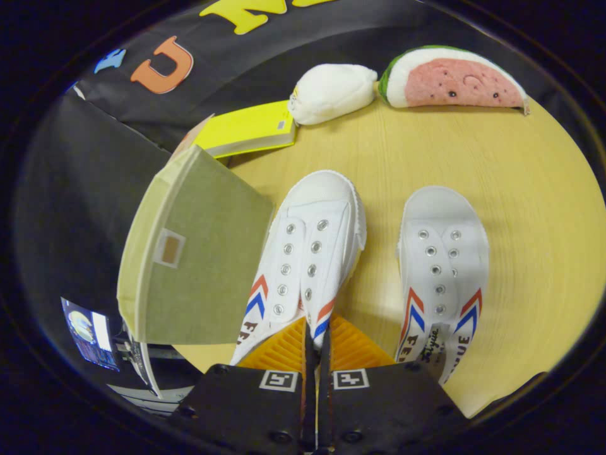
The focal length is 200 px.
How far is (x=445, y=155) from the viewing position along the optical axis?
0.220 meters

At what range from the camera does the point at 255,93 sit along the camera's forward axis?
0.542 meters

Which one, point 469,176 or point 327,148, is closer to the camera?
point 469,176

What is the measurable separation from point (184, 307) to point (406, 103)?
461 millimetres

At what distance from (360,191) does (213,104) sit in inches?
28.21

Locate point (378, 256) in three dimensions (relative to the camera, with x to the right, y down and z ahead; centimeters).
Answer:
(8.6, 3.8, 22.0)

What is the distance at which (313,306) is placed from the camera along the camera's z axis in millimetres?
122

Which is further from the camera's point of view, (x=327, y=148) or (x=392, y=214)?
(x=327, y=148)

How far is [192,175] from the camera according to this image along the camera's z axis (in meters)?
0.207

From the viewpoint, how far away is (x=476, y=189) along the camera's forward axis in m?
0.183

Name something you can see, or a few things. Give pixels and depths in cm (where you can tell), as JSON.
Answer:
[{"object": "round wooden table", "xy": [507, 164]}, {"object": "small screen", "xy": [89, 332]}, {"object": "white plush toy", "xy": [329, 93], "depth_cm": 26.4}, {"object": "olive fabric storage box", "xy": [192, 259], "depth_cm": 20.8}, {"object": "yellow book", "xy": [249, 129], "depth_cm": 37.4}, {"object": "watermelon-slice plush", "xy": [454, 79]}]

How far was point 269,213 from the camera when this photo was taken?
32.3 cm

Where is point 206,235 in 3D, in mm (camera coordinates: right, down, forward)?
(-117, 10, 227)

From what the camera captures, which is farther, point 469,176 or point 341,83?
point 341,83

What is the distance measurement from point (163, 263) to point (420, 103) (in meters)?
0.443

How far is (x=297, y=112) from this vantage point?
320mm

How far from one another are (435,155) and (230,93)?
0.698 metres

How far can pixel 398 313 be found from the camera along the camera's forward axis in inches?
7.24
